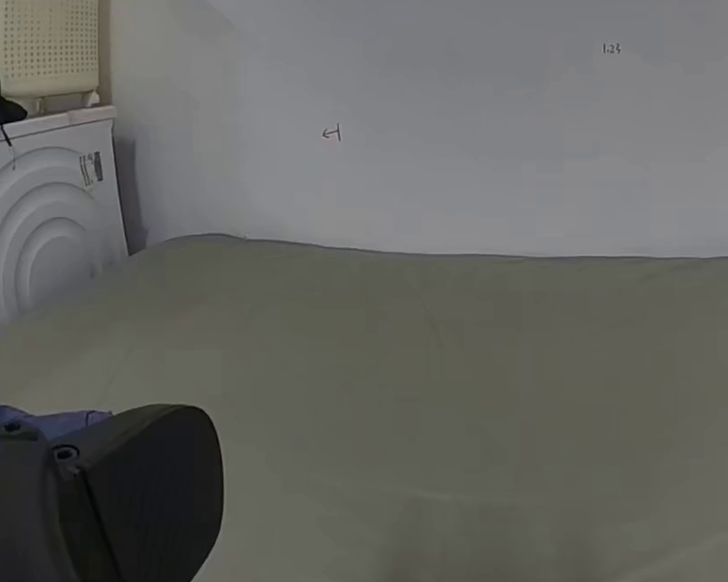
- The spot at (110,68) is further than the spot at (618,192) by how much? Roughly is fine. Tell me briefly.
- 277 mm farther.
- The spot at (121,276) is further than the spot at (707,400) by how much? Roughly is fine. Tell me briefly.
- 555 mm farther.
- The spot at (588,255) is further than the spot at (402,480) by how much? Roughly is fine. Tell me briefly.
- 587 mm farther.
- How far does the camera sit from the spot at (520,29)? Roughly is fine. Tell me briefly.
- I'd say 937 mm.
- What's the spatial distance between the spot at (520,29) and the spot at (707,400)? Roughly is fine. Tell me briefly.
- Approximately 832 mm.
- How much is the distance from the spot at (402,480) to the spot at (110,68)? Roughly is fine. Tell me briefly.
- It's about 1368 mm.
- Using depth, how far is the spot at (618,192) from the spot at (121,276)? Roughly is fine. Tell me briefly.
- Close to 1129 mm.
